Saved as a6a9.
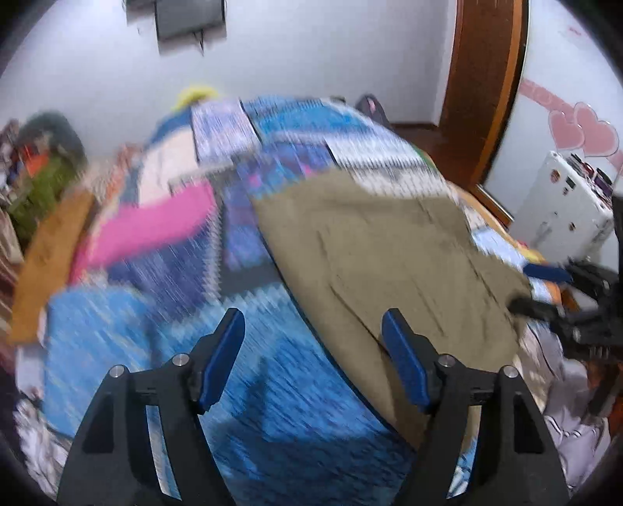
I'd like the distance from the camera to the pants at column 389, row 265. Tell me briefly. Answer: Roughly 18.3 cm from the viewpoint.
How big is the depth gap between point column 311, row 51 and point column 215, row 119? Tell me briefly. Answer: By about 59.7 cm.
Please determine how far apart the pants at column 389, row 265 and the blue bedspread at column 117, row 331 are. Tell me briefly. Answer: Around 30.0 cm, point to point.
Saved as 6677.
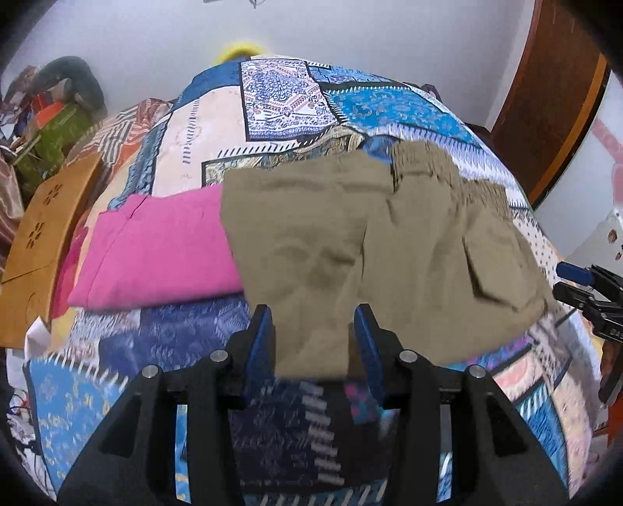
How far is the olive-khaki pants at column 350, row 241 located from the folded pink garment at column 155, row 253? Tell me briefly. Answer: Roughly 18.4 cm.
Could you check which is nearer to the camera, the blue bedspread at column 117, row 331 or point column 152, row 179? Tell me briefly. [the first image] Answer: Pretty sure it's the blue bedspread at column 117, row 331.
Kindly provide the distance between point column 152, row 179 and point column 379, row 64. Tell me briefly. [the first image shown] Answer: Around 181.8 cm.
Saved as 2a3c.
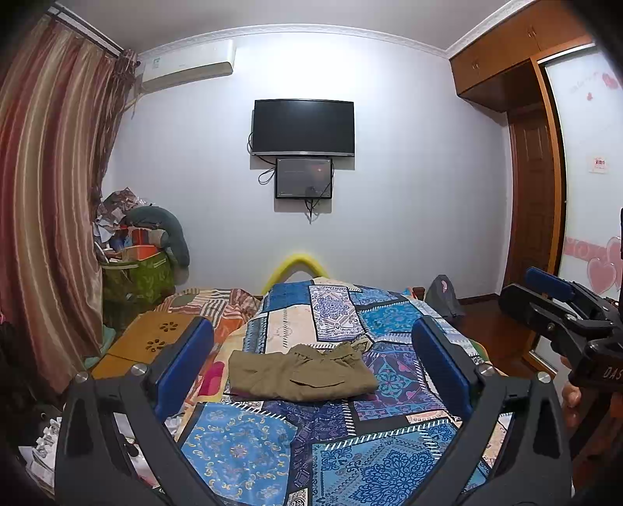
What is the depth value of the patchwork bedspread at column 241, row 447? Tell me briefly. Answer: 29.1 cm from the camera.
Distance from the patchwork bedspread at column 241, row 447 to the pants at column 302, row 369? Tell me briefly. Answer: Straight line: 23.8 cm.
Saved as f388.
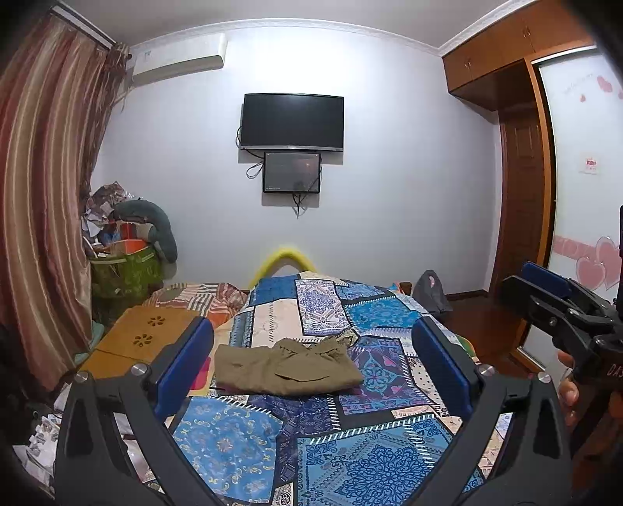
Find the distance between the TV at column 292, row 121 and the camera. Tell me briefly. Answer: The camera is 150.4 cm from the TV at column 292, row 121.
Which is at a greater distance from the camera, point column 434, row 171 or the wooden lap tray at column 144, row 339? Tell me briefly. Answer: Point column 434, row 171 is further.
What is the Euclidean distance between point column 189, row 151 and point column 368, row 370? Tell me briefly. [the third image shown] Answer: About 183.9 cm apart.
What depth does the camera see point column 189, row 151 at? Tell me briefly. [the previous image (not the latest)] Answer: Roughly 155.7 cm.
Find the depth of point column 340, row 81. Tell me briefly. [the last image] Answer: Roughly 152.4 cm.
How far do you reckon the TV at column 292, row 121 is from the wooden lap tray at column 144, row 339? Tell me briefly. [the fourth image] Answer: My estimate is 155.8 cm.
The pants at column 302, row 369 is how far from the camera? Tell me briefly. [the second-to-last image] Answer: Looks like 49.8 cm.
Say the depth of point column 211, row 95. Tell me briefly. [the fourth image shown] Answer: Estimated at 143.5 cm.
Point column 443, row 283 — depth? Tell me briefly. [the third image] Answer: 178.8 cm.
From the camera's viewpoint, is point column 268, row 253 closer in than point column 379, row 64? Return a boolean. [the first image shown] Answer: true
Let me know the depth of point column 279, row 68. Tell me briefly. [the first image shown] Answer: Roughly 121.4 cm.
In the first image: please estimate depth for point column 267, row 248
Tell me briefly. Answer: Estimated at 24.4 cm.
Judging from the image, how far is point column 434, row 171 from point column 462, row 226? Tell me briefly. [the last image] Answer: My estimate is 61.1 cm.
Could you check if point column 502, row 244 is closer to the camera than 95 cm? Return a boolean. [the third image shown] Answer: false
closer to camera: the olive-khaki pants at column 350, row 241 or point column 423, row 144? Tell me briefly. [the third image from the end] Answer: The olive-khaki pants at column 350, row 241.
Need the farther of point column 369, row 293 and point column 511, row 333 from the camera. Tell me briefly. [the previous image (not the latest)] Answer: Point column 511, row 333, by depth.
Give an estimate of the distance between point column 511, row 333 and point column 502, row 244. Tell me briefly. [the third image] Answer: Approximately 99.2 cm.
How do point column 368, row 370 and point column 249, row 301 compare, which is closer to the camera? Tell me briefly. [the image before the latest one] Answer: Point column 368, row 370 sits closer.
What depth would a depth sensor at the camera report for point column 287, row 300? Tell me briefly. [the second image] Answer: Looks like 14.2 cm.
